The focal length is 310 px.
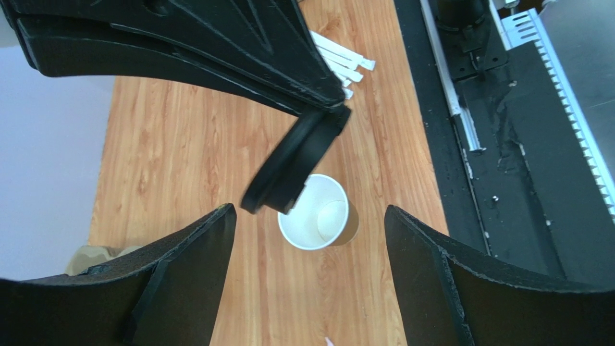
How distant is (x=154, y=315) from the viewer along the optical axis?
0.073m

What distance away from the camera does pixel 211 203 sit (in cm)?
54.9

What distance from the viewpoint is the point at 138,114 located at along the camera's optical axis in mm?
719

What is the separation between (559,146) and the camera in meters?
0.350

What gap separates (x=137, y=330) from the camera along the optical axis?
0.067 meters

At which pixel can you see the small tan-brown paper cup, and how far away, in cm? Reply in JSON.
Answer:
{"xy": [317, 216], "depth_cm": 44.8}

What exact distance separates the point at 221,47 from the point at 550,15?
1.527 ft

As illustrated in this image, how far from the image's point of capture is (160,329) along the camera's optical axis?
0.251ft

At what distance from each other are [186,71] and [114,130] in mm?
740

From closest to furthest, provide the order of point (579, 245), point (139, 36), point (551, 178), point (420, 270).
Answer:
point (420, 270) < point (139, 36) < point (579, 245) < point (551, 178)

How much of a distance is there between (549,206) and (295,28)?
0.347 meters

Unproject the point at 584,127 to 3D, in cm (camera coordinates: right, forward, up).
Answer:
(30.6, 34.7, 5.5)

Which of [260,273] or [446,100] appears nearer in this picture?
[446,100]

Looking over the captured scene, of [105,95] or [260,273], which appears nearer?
[260,273]

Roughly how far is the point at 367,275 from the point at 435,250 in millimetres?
332

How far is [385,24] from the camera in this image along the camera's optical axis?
0.505 meters

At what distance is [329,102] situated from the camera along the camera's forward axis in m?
0.138

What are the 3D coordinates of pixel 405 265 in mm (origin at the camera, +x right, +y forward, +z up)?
(35, 117, -34)
